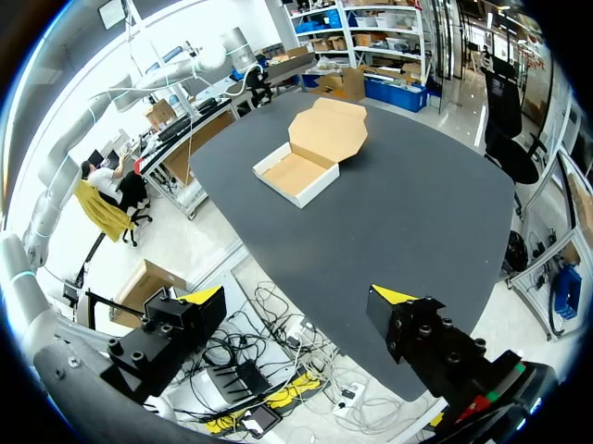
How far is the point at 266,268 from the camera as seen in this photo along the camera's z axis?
1.300 ft

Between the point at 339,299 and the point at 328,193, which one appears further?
the point at 328,193

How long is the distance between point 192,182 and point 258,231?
1.579m

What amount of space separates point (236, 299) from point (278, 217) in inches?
33.26

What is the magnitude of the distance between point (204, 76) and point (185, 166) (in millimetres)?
1848

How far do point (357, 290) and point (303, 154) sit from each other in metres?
0.408

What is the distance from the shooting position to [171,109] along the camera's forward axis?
1.696 m

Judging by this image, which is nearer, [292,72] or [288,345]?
[288,345]

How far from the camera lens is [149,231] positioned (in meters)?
1.867

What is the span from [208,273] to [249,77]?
4.184 feet

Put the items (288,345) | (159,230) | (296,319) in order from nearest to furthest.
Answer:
(288,345)
(296,319)
(159,230)

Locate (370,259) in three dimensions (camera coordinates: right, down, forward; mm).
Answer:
(137, 71, 351)

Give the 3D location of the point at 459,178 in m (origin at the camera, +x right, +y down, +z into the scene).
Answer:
(0.431, -0.116, 0.383)

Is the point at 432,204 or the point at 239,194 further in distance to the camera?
the point at 239,194

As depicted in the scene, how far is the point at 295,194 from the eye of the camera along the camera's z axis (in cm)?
49.0

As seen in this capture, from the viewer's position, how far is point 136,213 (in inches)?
75.79

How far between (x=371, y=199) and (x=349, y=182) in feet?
0.240

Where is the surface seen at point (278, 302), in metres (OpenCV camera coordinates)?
(-0.118, 0.471, 1.082)

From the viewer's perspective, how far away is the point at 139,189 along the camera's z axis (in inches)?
75.14

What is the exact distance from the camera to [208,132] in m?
1.479

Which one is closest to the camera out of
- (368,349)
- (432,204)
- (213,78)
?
(368,349)

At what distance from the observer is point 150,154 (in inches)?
48.38

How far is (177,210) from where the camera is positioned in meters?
1.880
